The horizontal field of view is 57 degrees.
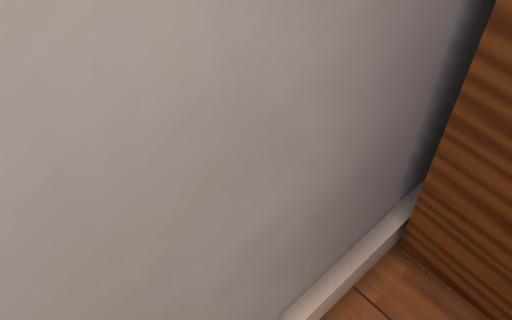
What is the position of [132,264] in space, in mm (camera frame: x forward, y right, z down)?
(475, -125, 106)

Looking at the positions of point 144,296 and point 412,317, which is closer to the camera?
point 144,296

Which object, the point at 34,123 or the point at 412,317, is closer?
the point at 34,123

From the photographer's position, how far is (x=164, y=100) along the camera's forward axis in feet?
1.216

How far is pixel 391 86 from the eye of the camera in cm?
67.5

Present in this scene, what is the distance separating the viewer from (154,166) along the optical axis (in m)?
0.409

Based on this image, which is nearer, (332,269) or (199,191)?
(199,191)

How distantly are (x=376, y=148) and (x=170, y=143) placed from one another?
469 millimetres

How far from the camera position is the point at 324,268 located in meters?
1.001

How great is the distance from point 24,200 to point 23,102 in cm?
8.1

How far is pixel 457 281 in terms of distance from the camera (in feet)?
3.482

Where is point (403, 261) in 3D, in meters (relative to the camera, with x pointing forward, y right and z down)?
(1.147, 0.360, 0.248)

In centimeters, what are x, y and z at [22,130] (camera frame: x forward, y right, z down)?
(29.8, -14.8, -1.9)

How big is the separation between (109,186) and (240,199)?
201mm

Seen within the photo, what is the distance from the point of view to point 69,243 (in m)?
0.391

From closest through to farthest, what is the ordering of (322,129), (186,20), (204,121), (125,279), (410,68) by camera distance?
(186,20), (204,121), (125,279), (322,129), (410,68)

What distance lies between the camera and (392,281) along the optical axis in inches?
43.98

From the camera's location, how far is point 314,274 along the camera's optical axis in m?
0.974

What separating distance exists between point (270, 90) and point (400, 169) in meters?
0.579

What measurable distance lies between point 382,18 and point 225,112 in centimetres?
23.4

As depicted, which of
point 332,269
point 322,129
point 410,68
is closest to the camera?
point 322,129

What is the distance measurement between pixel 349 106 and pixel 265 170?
0.151 meters

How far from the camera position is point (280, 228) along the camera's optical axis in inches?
27.39
